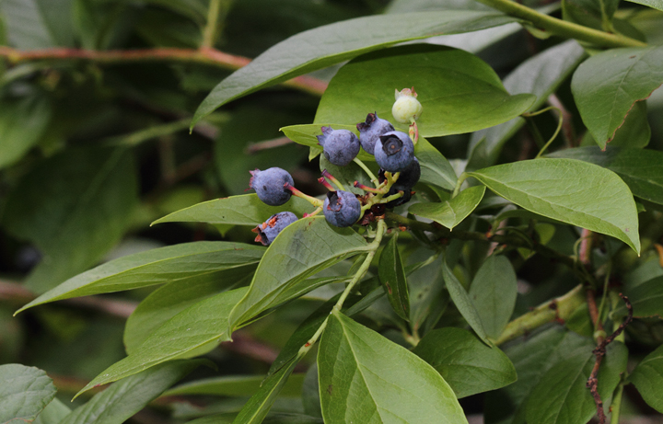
range to the blueberry at (273, 226): 18.8cm.
relative depth the broad green leaf at (341, 49) wrt the berry cluster at (342, 155): 3.6cm.
closest between pixel (276, 277) and pixel (404, 112): Pixel (276, 277).
distance from camera to pixel (266, 272): 16.6cm.
Distance (the blueberry at (273, 226), the berry cluster at (342, 155)): 2.4cm.
the broad green leaf at (341, 49) to pixel (266, 272) dist: 8.1cm.
pixel (648, 78) camera range: 20.3cm.
